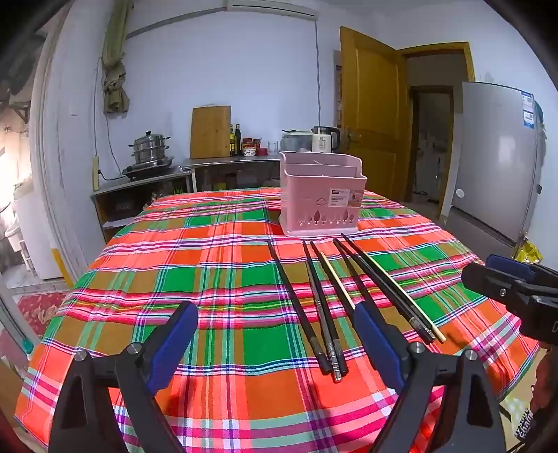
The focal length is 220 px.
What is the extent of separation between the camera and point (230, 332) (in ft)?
0.65

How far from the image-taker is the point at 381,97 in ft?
4.62

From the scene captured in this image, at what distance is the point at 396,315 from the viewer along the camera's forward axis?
21.2 cm

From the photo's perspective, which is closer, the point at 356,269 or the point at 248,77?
the point at 356,269

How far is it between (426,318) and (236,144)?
174.3cm

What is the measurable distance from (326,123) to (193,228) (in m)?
1.88

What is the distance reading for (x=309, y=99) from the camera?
1.62 meters

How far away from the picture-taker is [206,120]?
1.45 m

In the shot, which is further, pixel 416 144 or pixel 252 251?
pixel 416 144

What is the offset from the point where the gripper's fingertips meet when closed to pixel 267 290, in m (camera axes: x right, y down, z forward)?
(-0.011, 0.022, 0.125)

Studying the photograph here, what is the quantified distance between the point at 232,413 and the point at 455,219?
4.409 feet

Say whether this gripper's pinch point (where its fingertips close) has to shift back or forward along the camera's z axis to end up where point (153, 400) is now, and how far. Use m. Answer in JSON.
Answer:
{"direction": "back", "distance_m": 0.088}

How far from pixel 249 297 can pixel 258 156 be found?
1438 mm

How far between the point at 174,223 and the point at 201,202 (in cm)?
15.0

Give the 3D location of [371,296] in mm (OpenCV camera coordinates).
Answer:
(115, 64, 238)

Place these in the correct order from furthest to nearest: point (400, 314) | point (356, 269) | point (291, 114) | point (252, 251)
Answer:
point (291, 114), point (252, 251), point (356, 269), point (400, 314)

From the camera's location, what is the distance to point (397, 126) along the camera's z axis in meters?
1.59

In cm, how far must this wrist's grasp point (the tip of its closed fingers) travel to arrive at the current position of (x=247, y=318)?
10.1

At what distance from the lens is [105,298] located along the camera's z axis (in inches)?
8.63

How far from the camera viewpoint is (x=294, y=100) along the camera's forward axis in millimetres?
1595

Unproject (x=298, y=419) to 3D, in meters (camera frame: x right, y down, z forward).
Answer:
(0.017, 0.133, 0.121)

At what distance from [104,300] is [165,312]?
0.359 feet

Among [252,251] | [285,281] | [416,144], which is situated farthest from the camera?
[416,144]

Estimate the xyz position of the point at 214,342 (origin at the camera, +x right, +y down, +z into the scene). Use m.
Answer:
(-0.060, 0.096, 0.185)

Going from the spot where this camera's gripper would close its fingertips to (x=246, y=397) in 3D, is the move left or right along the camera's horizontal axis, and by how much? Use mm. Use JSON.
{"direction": "left", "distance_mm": 24}

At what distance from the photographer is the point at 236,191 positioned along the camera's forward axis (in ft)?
2.25

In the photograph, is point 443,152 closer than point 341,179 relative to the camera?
No
